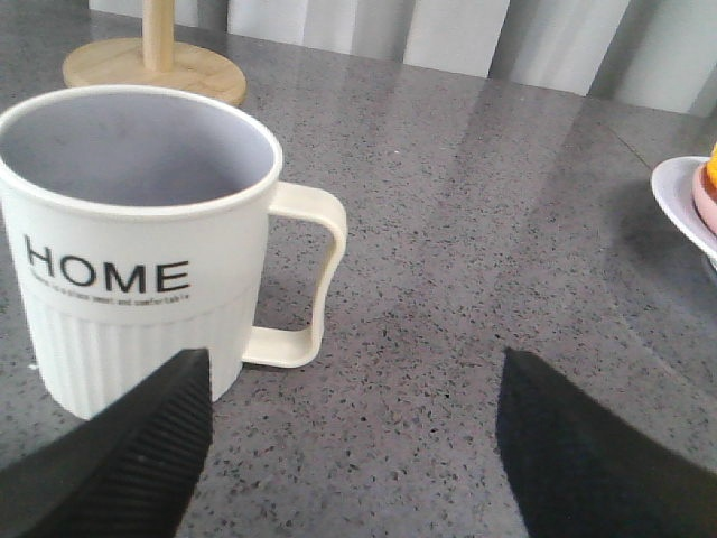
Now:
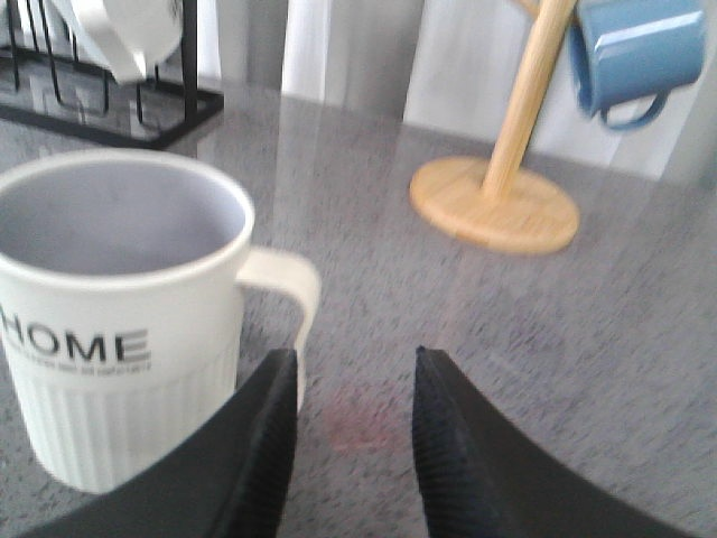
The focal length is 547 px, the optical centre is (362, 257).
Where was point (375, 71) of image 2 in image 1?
out of view
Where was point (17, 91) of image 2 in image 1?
out of view
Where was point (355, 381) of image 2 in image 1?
out of view
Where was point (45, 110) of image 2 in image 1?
out of view
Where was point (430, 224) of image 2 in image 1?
hidden
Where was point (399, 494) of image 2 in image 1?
out of view
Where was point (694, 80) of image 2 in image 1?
out of view
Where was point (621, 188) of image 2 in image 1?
[307, 60]
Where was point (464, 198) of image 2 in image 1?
[119, 73]
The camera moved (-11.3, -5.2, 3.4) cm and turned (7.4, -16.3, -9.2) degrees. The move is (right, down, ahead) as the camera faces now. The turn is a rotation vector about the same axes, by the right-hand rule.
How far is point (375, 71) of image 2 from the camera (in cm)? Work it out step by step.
In image 1: out of view, so can't triangulate
Depth by eye ≈ 59.3 cm
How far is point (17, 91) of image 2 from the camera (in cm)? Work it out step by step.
In image 1: out of view, so can't triangulate
Depth by eye ≈ 46.6 cm
